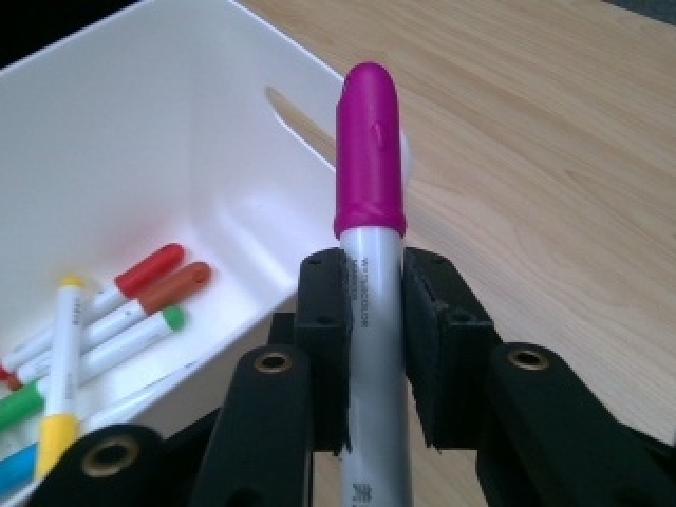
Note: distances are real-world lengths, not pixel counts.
the spot at <571, 328> to the spot at <408, 239> straight line: 109 mm
camera range to the spot at <349, 193>: 109 mm
Euclidean distance the spot at <81, 347> to the spot at <349, 193>: 243 mm
the spot at <408, 239> rearward offset from the spot at <64, 402>: 52 mm
the spot at <294, 32> distance from viewpoint: 439 mm
